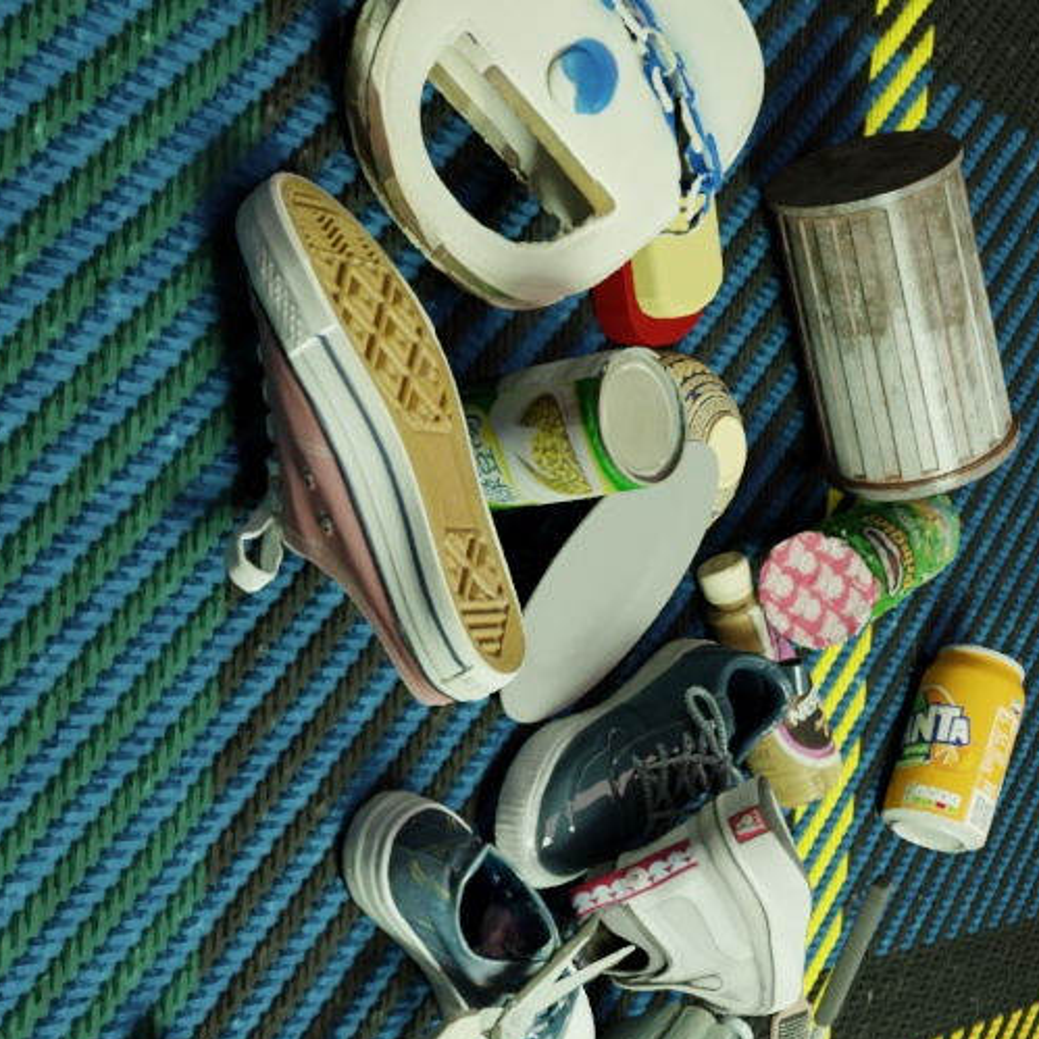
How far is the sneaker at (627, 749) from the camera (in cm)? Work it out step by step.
Edge pixels: (505, 858), (793, 670)
True span across the view ≈ 19.5 cm
Span in the image = √((793 - 505)² + (858 - 670)²) = 344 px
Focal length ≈ 1910 px
Distance from the camera = focal length · true span / span in the image = 1910 · 19.5 / 344 = 108.3 cm
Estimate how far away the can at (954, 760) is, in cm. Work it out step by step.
Edge pixels: (982, 647), (923, 847)
True span across the view ≈ 15.6 cm
Span in the image = √((982 - 923)² + (847 - 647)²) = 209 px
Distance from the camera = focal length · true span / span in the image = 1910 · 15.6 / 209 = 142.6 cm
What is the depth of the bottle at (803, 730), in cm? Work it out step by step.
Edge pixels: (713, 556), (813, 802)
True span across the view ≈ 16.7 cm
Span in the image = √((813 - 713)² + (802 - 556)²) = 266 px
Distance from the camera = focal length · true span / span in the image = 1910 · 16.7 / 266 = 119.9 cm
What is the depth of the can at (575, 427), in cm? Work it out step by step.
Edge pixels: (472, 451), (683, 407)
True span across the view ≈ 10.5 cm
Span in the image = √((683 - 472)² + (451 - 407)²) = 216 px
Distance from the camera = focal length · true span / span in the image = 1910 · 10.5 / 216 = 92.8 cm
